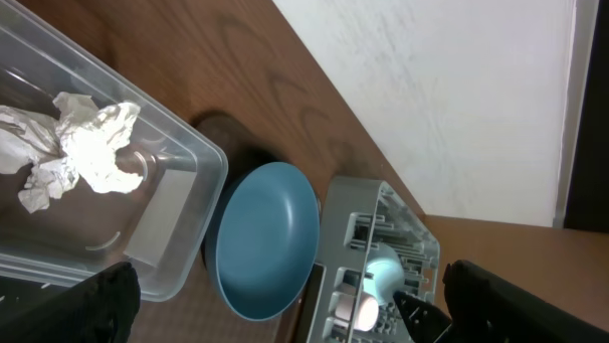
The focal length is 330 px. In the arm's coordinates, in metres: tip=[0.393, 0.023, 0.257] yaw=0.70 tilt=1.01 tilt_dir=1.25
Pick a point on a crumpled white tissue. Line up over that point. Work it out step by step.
Crumpled white tissue: at (71, 146)
Where the gripper would land: (16, 203)
Error right in the image ≈ 0.013 m
Error up in the image ≈ 0.044 m
Image right, in the arm's axes = (cos(yaw), sin(yaw)) = (cos(0.70), sin(0.70)) = (0.765, 0.644)
Image up, in the arm's axes = (-sin(yaw), cos(yaw)) = (-0.644, 0.765)
Move = error right × image right + error up × image up = 0.013 × (0.765, 0.644) + 0.044 × (-0.644, 0.765) = (-0.018, 0.042) m
New position = tip + move = (0.393, 0.023) + (-0.018, 0.042) = (0.375, 0.065) m
Distance to move = √((-0.018)² + 0.042²) = 0.046 m
Lined up to begin with (within 0.02 m)? 0.046 ≥ 0.02, so no
